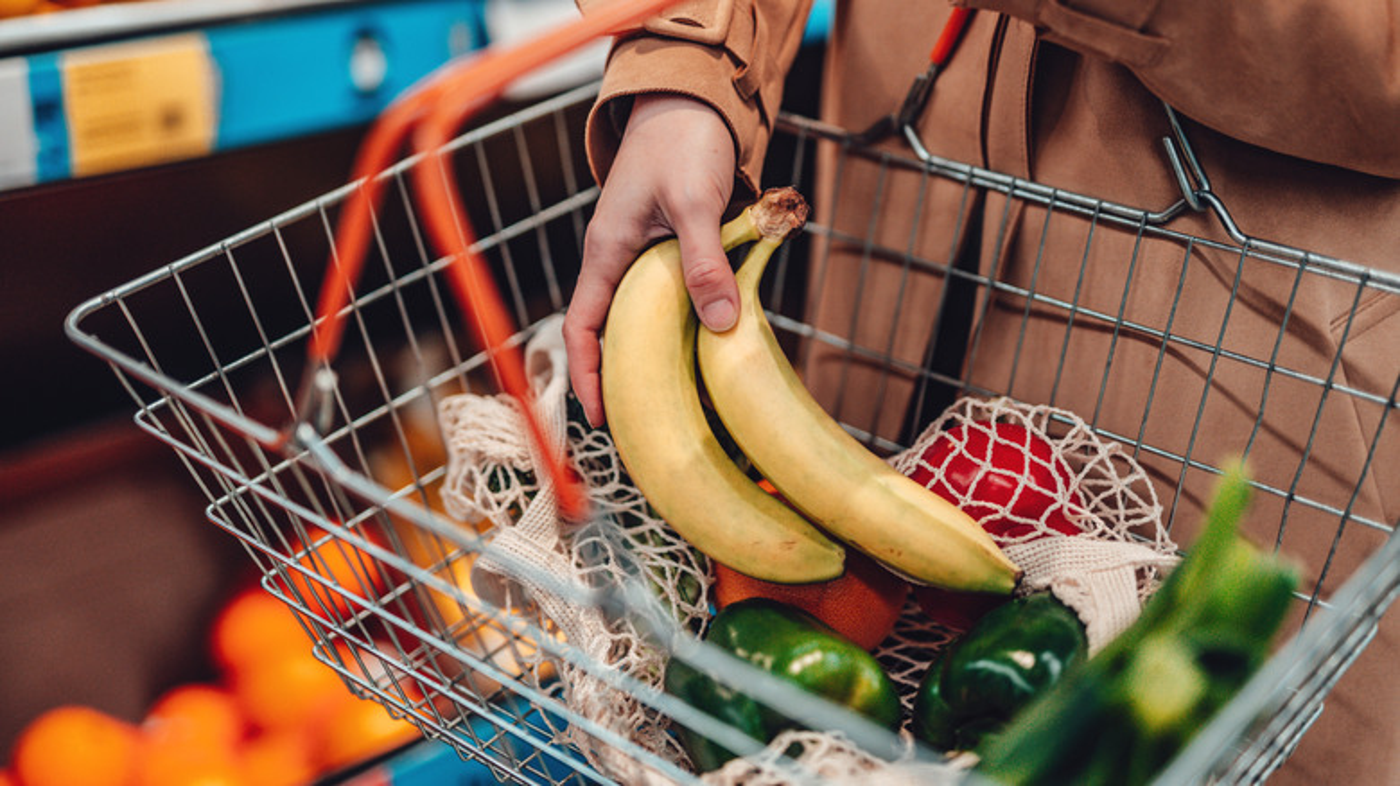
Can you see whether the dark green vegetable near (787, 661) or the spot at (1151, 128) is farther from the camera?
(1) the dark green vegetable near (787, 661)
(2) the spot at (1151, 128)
2

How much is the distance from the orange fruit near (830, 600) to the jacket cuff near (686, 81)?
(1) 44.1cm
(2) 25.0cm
2

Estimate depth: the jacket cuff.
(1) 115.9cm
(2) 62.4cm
2

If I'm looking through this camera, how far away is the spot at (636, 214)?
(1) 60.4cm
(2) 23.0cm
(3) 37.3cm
1

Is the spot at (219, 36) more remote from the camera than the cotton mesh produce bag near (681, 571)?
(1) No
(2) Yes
2

